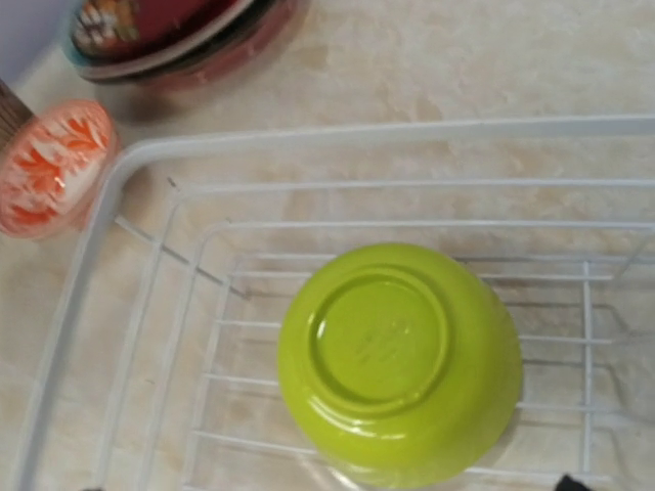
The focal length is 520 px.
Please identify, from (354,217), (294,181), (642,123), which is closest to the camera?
(642,123)

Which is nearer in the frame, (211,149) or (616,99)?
(211,149)

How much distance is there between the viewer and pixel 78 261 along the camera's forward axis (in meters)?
0.212

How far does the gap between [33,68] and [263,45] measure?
1.027ft

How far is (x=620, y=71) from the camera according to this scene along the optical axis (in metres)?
0.300

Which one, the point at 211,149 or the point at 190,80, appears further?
the point at 190,80

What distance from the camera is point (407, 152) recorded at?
323 mm

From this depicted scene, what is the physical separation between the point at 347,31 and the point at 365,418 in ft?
1.008

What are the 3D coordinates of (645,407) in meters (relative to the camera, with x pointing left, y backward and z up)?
(-0.155, -0.221, -0.078)

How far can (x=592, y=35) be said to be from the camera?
31.9 centimetres

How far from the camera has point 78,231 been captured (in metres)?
0.388

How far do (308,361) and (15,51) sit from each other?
564mm

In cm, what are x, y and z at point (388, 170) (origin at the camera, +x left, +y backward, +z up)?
(-4.1, -32.2, 4.7)

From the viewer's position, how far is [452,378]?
18.5cm

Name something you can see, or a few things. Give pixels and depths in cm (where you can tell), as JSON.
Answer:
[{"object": "white wire dish rack", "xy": [307, 135]}, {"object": "white-and-red small bowl", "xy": [46, 169], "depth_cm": 38.7}, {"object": "lime-green bowl", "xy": [399, 363], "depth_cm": 19.4}]

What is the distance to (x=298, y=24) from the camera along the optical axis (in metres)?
0.412

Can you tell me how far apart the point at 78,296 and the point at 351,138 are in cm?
13.0

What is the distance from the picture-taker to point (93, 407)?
1.031 feet
